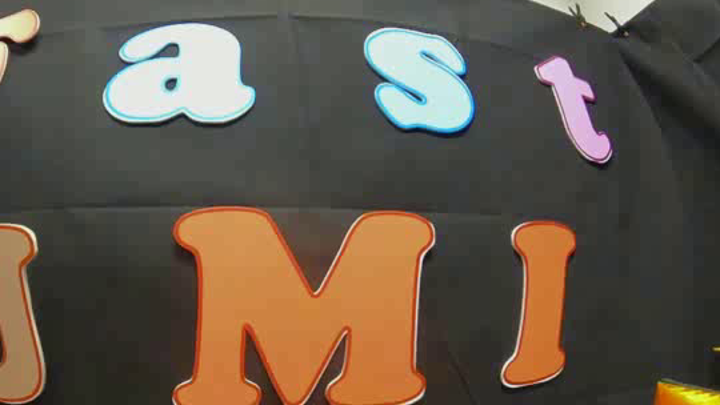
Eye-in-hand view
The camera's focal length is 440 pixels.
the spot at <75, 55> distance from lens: 586 millimetres
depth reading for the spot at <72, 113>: 551 millimetres
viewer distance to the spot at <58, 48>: 580 millimetres
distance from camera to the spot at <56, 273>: 485 millimetres
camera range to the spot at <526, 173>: 683 millimetres
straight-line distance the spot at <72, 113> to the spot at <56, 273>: 295 millimetres
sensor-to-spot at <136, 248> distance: 517 millimetres
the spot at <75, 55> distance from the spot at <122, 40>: 87 millimetres
